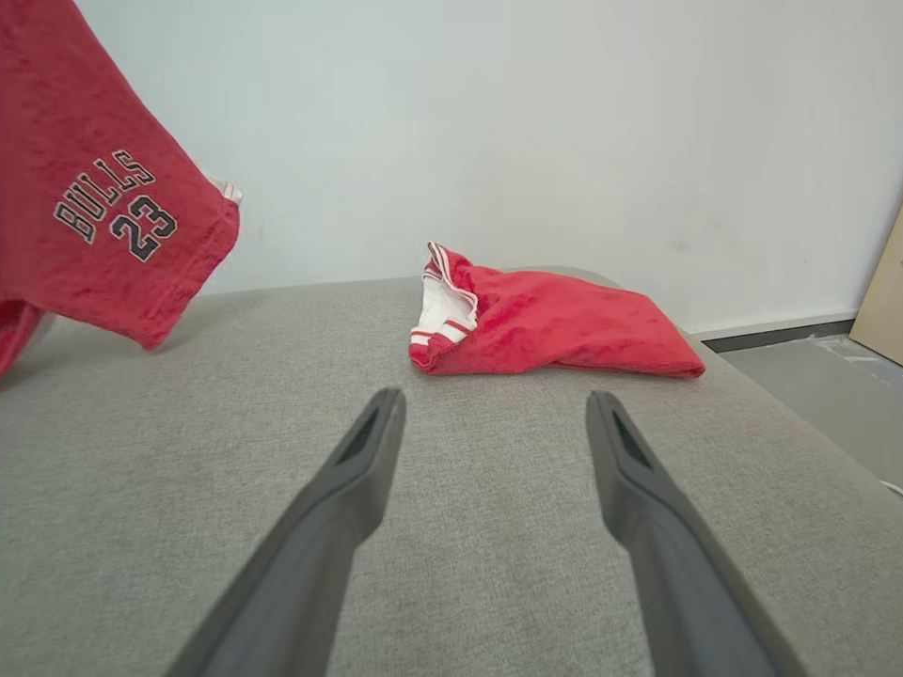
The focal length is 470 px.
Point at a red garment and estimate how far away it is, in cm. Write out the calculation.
Pixel: (509, 322)
Edge pixels: (423, 306), (701, 374)
Size in pixels = √((701 − 423)² + (374 − 306)²) = 286 px
Actual size ≈ 21.6 cm
Distance = focal length × actual size / size in pixels = 470 × 21.6 / 286 = 35.5 cm
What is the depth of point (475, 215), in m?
0.759
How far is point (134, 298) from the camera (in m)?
0.309
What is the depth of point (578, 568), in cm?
21.0
